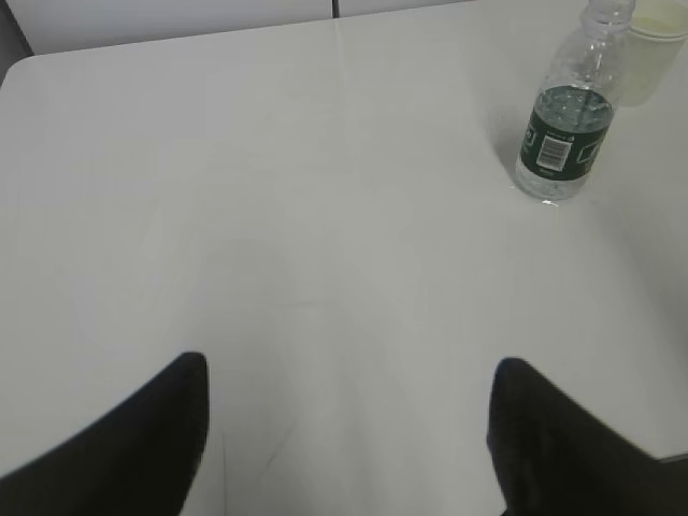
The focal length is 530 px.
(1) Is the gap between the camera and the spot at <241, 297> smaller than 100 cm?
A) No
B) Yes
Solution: B) Yes
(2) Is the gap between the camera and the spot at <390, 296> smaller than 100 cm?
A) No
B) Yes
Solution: B) Yes
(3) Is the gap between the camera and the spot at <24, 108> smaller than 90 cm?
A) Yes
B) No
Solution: A) Yes
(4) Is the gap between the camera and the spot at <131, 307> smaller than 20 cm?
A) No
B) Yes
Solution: A) No
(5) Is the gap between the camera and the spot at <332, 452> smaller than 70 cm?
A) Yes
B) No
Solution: A) Yes
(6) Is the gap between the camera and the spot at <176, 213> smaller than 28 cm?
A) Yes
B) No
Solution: B) No
